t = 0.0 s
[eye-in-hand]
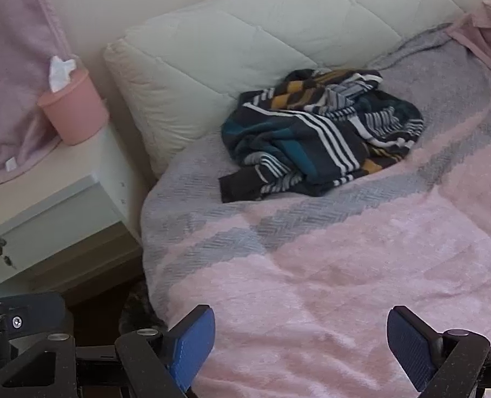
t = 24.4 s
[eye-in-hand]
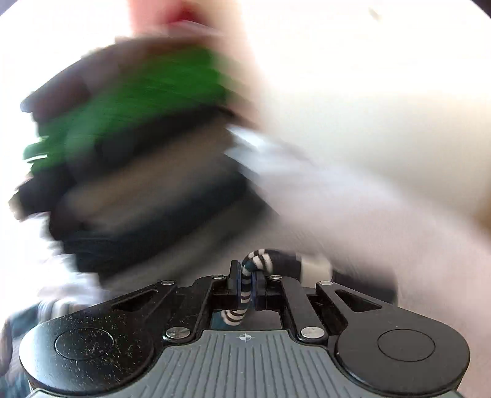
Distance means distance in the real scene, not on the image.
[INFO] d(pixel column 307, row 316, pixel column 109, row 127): 23 cm.
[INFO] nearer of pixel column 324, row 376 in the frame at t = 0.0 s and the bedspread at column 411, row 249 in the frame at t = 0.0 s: Pixel column 324, row 376 in the frame at t = 0.0 s.
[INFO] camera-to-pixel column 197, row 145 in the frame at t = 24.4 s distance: 25 cm.
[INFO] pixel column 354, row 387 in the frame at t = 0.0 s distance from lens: 39 cm.
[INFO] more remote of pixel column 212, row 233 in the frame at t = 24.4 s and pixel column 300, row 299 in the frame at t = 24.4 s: Pixel column 212, row 233 in the frame at t = 24.4 s.
